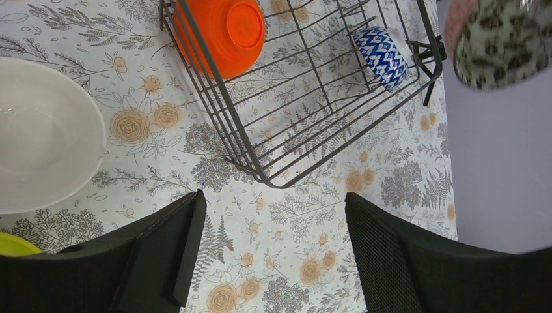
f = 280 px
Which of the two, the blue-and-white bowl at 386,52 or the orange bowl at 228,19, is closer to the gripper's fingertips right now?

the orange bowl

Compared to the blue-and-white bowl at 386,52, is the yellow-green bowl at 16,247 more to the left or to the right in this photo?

left

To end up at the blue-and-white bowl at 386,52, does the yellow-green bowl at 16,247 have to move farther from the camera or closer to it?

farther

